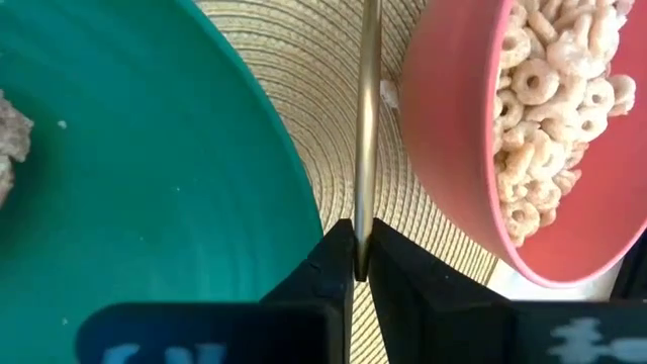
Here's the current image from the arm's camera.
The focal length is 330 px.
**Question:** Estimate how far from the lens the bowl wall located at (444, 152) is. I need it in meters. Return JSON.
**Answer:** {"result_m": 0.104}

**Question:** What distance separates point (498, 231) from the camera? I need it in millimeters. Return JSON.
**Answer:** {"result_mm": 95}

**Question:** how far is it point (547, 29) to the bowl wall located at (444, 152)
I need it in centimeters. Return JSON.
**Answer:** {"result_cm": 6.2}

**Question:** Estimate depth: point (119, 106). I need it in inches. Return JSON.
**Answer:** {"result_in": 3.9}

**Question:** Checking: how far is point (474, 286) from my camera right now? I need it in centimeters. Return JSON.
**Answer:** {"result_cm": 6.2}

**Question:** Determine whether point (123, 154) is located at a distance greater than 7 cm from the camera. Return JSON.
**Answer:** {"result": true}

